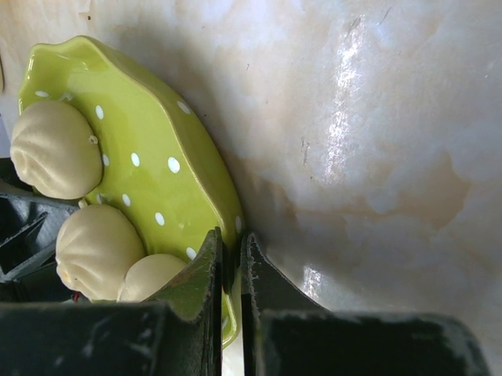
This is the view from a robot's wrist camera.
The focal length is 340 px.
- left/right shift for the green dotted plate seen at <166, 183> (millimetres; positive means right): -34
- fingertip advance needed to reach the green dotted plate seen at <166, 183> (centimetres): 2.9
